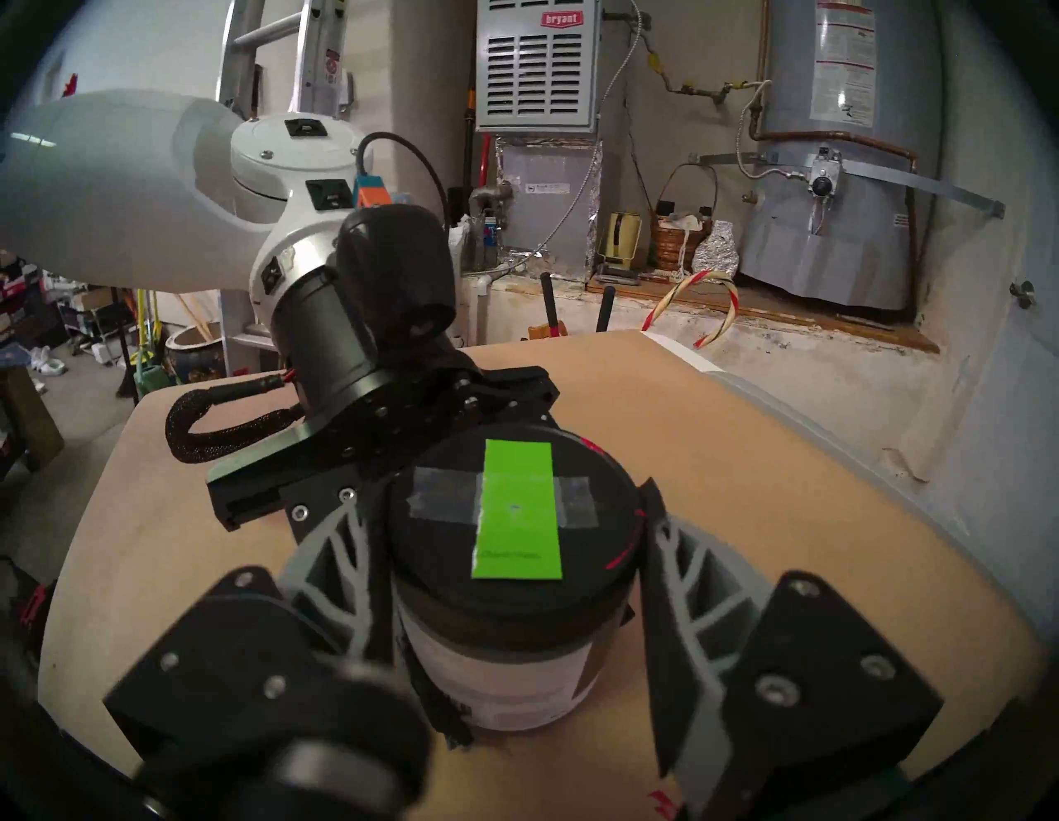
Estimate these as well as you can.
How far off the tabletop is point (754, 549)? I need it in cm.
around 0.0 centimetres
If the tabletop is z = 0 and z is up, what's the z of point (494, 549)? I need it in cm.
around 8.0 centimetres
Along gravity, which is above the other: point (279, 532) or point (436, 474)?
point (436, 474)
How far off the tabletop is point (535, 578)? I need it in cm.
around 7.9 centimetres
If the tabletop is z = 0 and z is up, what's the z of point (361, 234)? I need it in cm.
around 13.9 centimetres
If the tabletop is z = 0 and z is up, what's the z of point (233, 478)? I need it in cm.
around 6.8 centimetres
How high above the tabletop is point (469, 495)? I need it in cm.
around 8.2 centimetres
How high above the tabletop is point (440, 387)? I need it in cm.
around 8.3 centimetres
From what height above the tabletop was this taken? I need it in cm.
around 16.0 centimetres
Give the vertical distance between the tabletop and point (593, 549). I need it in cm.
around 8.0 centimetres
